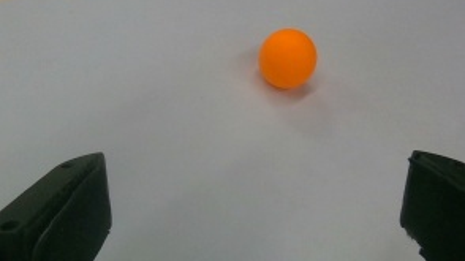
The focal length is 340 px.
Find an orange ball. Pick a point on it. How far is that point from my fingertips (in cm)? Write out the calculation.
Where the fingertips would meet: pixel (251, 170), depth ≈ 11.4 cm
Orange ball: pixel (288, 57), depth ≈ 22.3 cm
Ahead = object depth - fingertip depth = 22.3 - 11.4 = 10.9 cm
Right of the fingertips ≈ 3.4 cm
Down from the fingertips ≈ -6.6 cm
Distance = √(ahead² + right² + down²) = √(10.9² + 3.4² + (-6.6)²) = 13.2 cm
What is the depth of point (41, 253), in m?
0.064
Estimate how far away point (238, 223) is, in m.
0.182
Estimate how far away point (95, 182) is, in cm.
8.6
